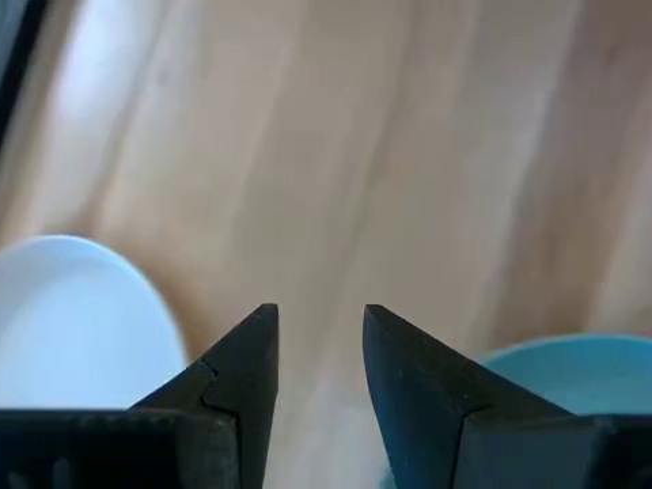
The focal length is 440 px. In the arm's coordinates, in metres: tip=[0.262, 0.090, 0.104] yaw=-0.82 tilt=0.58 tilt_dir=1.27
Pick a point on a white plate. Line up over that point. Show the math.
White plate: pixel (59, 338)
Going straight down, the gripper lands at: (380, 317)
Offset right in the picture ≈ -0.199 m
Offset up in the picture ≈ -0.013 m
Picture right, in the arm's axes = (cos(yaw), sin(yaw)) = (cos(-0.82), sin(-0.82)) = (0.682, -0.731)
Picture up, in the arm's axes = (-sin(yaw), cos(yaw)) = (0.731, 0.682)
Move = offset right · picture right + offset up · picture up = -0.199 · (0.682, -0.731) + (-0.013) · (0.731, 0.682) = (-0.145, 0.137) m
New position = tip + move = (0.262, 0.090) + (-0.145, 0.137) = (0.117, 0.227) m
Length of the move = √((-0.145)² + 0.137²) = 0.199 m
Lined up before the move (within 0.02 m)? 0.199 ≥ 0.02, so no
